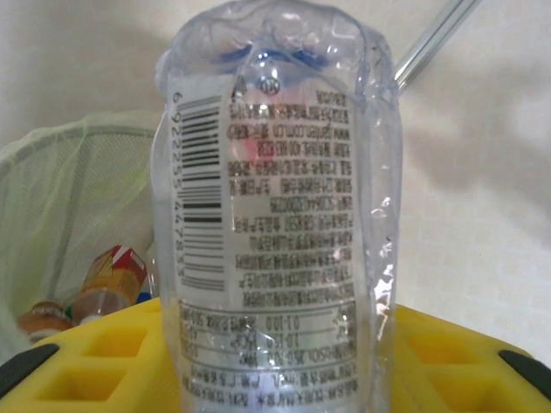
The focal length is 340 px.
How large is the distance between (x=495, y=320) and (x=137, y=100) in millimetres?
700

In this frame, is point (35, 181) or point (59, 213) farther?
point (59, 213)

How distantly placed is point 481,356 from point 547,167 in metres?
0.645

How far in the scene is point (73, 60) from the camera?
1.302 feet

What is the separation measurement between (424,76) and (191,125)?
29.61 inches

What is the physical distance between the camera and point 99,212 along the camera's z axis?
14.33 inches

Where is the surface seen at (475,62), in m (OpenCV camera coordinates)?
(0.370, -0.267, 0.626)

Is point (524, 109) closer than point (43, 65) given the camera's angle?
No

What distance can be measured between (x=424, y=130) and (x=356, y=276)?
71.8 cm

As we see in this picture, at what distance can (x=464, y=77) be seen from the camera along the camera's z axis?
0.641 metres

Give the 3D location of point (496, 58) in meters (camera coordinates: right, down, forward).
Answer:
(0.393, -0.264, 0.602)

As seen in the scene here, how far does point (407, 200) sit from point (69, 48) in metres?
0.642

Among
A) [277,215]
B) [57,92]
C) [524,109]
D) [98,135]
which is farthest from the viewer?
[524,109]

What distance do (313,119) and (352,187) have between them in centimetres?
1.5

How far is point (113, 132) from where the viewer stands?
309mm

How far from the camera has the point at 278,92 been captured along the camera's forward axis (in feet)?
0.198

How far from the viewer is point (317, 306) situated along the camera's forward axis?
0.195 feet

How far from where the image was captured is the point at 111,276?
0.369 meters

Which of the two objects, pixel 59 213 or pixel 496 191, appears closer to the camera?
pixel 59 213

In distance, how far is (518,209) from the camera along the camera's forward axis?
1.911ft

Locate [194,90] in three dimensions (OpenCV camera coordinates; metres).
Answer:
(-0.015, -0.021, 0.063)

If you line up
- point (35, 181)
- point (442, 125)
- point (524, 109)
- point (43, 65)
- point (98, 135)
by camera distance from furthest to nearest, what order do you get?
point (442, 125) → point (524, 109) → point (43, 65) → point (98, 135) → point (35, 181)

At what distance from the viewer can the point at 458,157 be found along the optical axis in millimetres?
652
